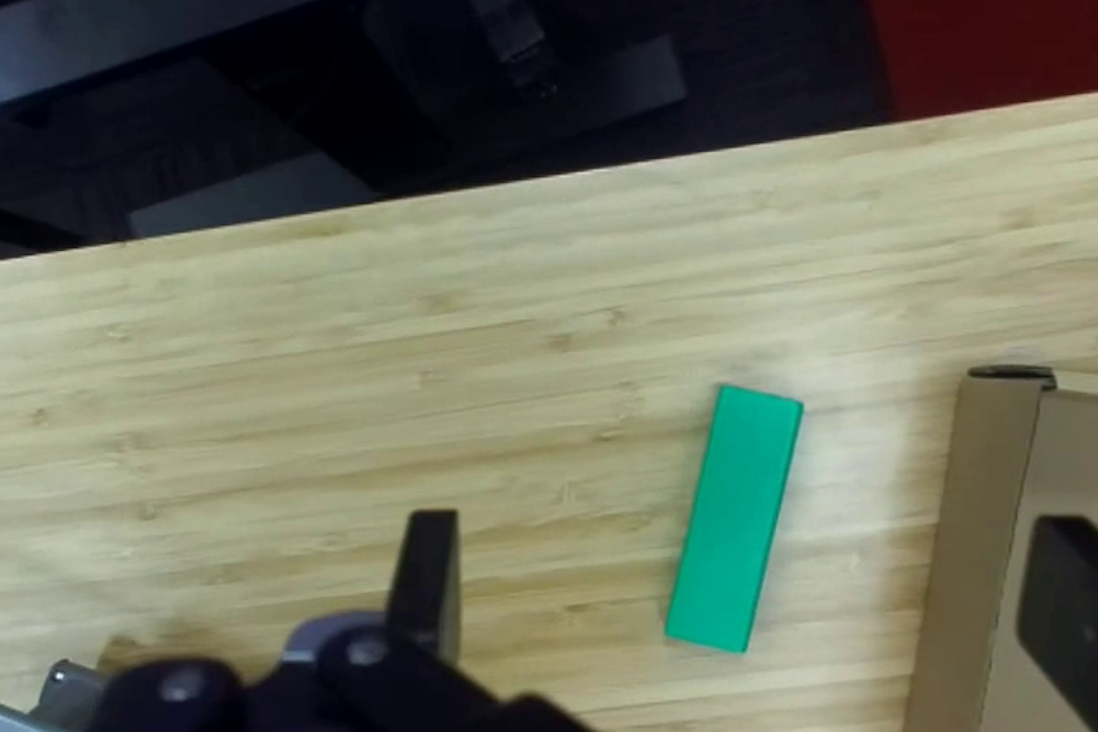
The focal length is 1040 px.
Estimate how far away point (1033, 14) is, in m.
1.11
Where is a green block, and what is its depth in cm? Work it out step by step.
Pixel: (753, 416)
Edges: (704, 645), (762, 393)
Apparent size = sqrt((762 - 704)**2 + (645 - 393)**2) = 259 px
Physical size ~ 9.1 cm
Distance from the camera = focal length * physical size / apparent size = 1040 * 9.1 / 259 = 36.5 cm
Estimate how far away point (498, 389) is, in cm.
38.4
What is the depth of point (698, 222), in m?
0.38
